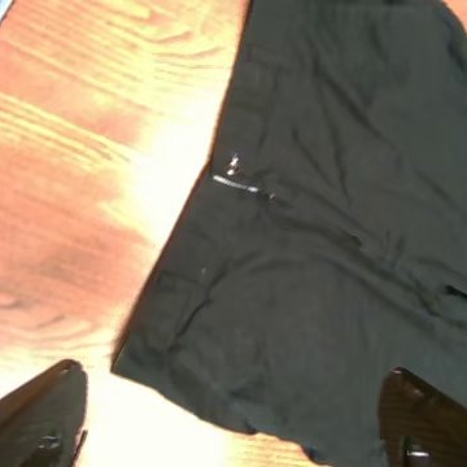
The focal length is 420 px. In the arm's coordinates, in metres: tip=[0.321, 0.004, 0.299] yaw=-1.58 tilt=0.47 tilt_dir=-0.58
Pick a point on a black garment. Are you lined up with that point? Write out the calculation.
Black garment: at (374, 252)
Where the gripper would land: (148, 248)
Gap right in the picture ≈ 0.233 m
Gap up in the picture ≈ -0.008 m
Picture right, in the arm's axes = (cos(yaw), sin(yaw)) = (cos(-1.58), sin(-1.58)) = (-0.009, -1.000)
Picture up, in the arm's axes = (-sin(yaw), cos(yaw)) = (1.000, -0.009)
Move = gap right × picture right + gap up × picture up = 0.233 × (-0.009, -1.000) + (-0.008) × (1.000, -0.009) = (-0.010, -0.233) m
New position = tip + move = (0.321, 0.004) + (-0.010, -0.233) = (0.311, -0.229) m
Distance to move = √((-0.010)² + (-0.233)²) = 0.233 m
Lined up (within 0.02 m)? 0.233 ≥ 0.02, so no
